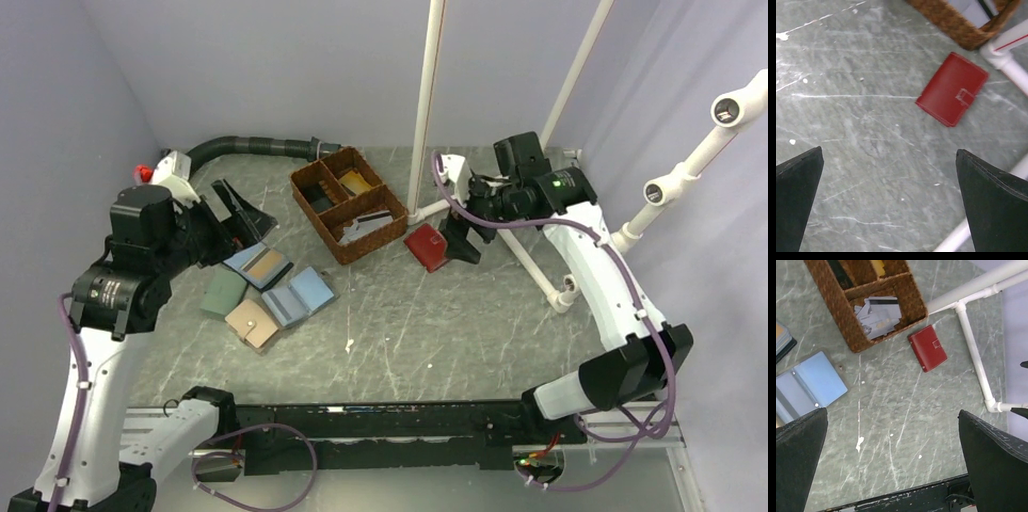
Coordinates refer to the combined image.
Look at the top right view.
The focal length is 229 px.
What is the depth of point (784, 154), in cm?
39.3
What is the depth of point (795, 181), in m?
0.110
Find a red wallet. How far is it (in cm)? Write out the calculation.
Location: (952, 89)
Opposite edges: (933, 116), (972, 62)
Apparent span = √((972 − 933)² + (116 − 62)²) = 67 px
Actual span ≈ 10.7 cm
Distance from the camera = focal length × actual span ÷ apparent span = 229 × 10.7 ÷ 67 = 36.6 cm
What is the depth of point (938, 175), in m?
0.410
